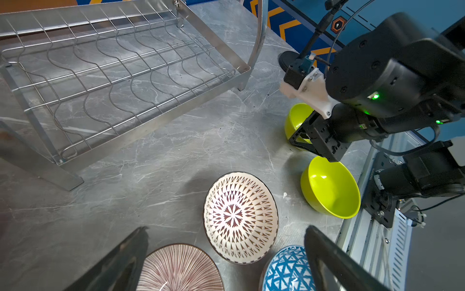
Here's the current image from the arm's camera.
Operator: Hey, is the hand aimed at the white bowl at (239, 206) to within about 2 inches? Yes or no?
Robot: no
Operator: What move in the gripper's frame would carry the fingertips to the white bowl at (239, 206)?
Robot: It's 2.1 centimetres to the right, 12.6 centimetres down and 13.7 centimetres forward in the gripper's frame.
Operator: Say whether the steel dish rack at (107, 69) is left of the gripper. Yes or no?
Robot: yes
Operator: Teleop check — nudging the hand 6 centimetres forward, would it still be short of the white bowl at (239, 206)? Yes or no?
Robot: yes
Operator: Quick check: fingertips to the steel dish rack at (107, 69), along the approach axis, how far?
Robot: 31.2 centimetres more.
